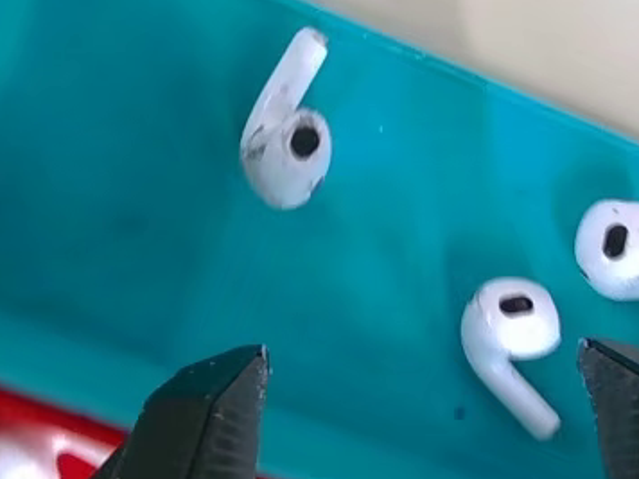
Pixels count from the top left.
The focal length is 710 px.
<question>depth of the earbuds @ column 510, row 334
Answer in a sentence.</question>
<answer>Looking through the camera, the earbuds @ column 510, row 334 are about 15.3 centimeters away.</answer>
<question>Estimate the distance from the camera to point column 259, row 88. Answer in a sentence.</question>
<answer>The distance between the lens and point column 259, row 88 is 16.1 centimeters.</answer>
<question>What's the range from the camera to point column 422, row 302? Answer in a sentence.</question>
<answer>The distance from the camera to point column 422, row 302 is 16.4 centimeters.</answer>
<question>Would you say point column 492, row 81 sits under 30 centimeters away from the camera? True or false?</question>
<answer>true</answer>
<question>What depth would a depth sensor at the camera report for point column 271, row 70? Answer in a sentence.</question>
<answer>Measured from the camera, point column 271, row 70 is 16.1 centimeters away.</answer>
